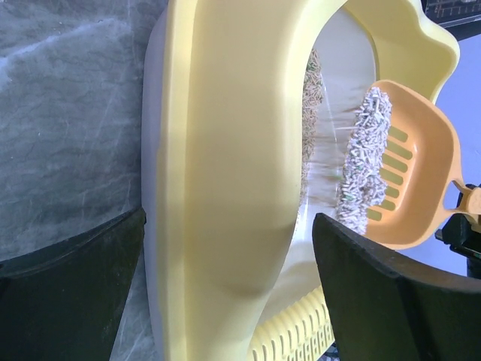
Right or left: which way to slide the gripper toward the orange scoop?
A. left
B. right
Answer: B
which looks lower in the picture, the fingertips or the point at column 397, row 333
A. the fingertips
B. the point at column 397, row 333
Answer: B
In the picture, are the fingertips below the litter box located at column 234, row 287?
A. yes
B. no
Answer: B
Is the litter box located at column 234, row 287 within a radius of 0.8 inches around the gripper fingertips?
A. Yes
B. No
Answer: B
